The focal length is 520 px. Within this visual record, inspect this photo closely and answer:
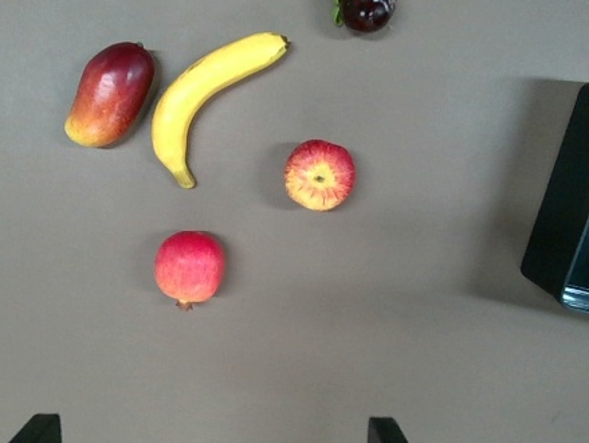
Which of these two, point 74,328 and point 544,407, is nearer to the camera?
point 74,328

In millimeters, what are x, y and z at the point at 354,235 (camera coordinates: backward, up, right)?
(-609, -17, 68)

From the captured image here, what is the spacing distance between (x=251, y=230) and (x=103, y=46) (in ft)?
0.857

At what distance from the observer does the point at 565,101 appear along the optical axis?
60.1cm

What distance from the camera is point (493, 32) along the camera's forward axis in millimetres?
586

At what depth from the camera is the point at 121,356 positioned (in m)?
0.614

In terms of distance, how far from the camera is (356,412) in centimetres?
63.9

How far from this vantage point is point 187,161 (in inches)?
23.11

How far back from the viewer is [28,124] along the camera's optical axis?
0.570m

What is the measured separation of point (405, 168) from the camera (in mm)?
602

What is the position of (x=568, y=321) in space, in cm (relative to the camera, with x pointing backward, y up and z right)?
(-63.8, -11.9, 32.2)

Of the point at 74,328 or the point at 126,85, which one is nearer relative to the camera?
the point at 126,85

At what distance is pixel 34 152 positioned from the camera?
0.575 metres

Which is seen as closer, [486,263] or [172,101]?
[172,101]

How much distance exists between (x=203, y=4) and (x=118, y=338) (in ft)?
1.302

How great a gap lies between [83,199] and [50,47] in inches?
6.72

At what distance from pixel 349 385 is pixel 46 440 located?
53.9 centimetres

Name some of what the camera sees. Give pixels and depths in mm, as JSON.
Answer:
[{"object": "red-yellow mango", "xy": [110, 95], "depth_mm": 519}, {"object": "red pomegranate", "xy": [191, 269], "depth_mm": 539}, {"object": "apple", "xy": [318, 176], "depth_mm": 534}, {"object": "curved yellow banana", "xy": [203, 95], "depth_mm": 545}]
